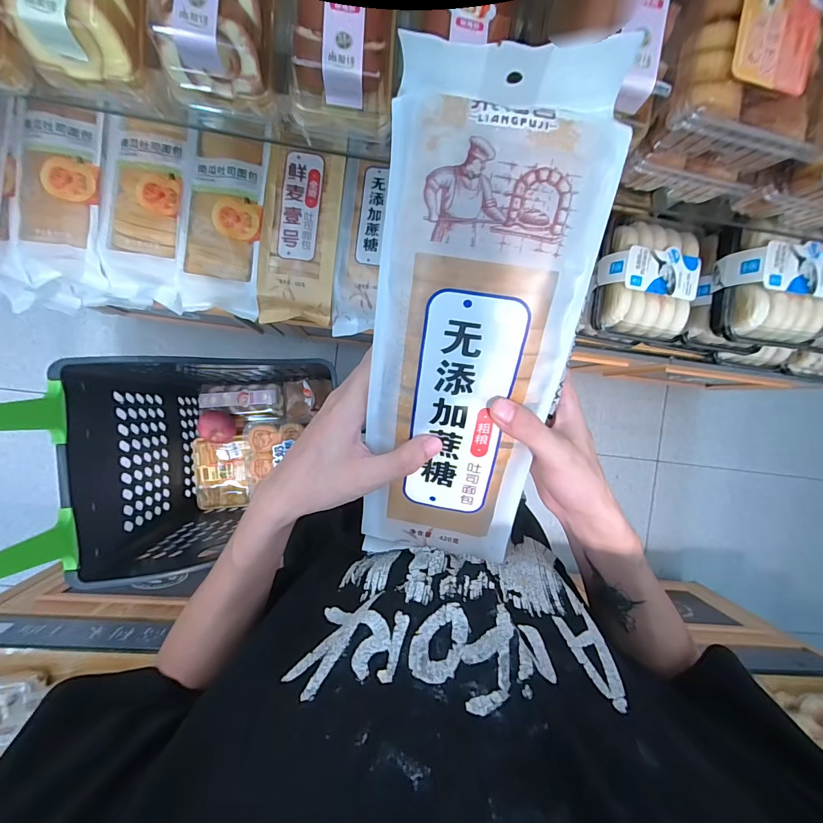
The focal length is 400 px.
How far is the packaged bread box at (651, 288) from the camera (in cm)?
67.6
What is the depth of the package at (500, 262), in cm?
24.7
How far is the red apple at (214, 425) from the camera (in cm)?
97.2
